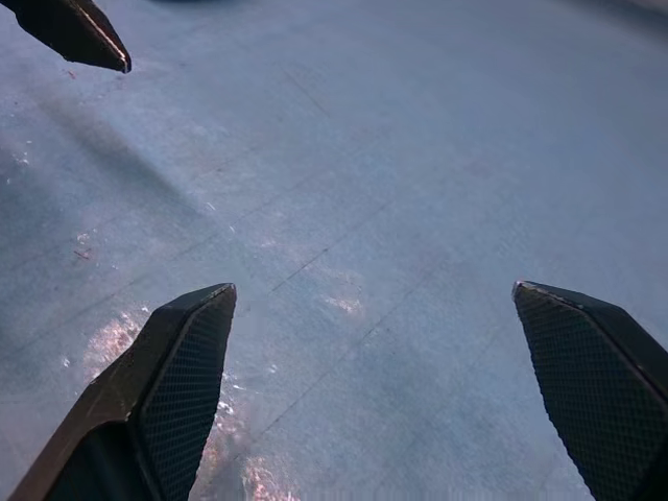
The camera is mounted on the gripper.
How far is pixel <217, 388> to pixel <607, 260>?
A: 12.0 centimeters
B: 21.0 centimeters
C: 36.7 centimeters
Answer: B
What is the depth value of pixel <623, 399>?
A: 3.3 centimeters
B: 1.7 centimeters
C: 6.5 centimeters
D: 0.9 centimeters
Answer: C
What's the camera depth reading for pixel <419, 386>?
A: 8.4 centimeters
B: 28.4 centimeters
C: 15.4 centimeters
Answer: C
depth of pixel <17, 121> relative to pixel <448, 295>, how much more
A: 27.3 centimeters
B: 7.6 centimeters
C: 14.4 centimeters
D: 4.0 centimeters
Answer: D
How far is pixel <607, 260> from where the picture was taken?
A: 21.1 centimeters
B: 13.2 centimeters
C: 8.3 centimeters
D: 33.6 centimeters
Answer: A
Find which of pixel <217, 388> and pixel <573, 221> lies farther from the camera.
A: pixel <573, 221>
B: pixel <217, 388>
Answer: A
